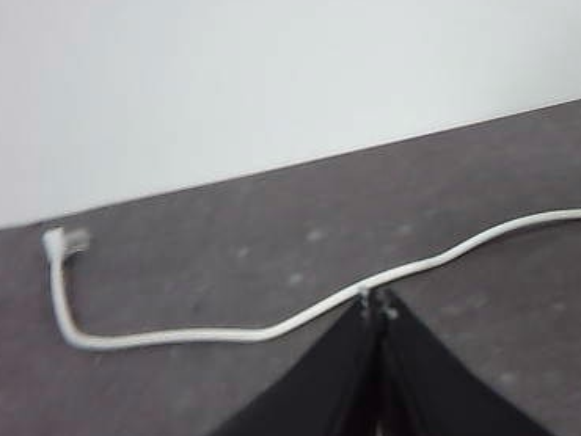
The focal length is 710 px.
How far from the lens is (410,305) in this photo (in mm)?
478

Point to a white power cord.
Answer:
(332, 305)

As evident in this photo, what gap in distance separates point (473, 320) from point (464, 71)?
0.40 metres

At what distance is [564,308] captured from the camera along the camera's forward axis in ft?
1.41

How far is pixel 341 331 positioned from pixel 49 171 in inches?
29.31

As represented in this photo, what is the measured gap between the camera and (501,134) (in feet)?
2.38

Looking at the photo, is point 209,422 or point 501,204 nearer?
point 209,422

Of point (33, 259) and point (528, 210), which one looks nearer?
point (528, 210)

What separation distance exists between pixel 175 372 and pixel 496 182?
1.047 ft

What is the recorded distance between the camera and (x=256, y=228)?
66.3 centimetres

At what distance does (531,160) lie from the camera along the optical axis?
0.64m

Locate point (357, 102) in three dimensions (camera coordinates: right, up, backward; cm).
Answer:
(7.3, 12.7, -77.7)

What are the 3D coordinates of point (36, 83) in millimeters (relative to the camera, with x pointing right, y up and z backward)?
(-258, 139, -764)

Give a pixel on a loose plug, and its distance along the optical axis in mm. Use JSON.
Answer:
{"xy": [65, 242], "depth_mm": 697}

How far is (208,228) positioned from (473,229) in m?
0.26

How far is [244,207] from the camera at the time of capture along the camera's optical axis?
0.72m

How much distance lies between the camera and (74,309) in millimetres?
604

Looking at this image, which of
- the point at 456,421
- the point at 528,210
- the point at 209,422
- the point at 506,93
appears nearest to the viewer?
the point at 456,421

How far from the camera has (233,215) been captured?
70.6 centimetres
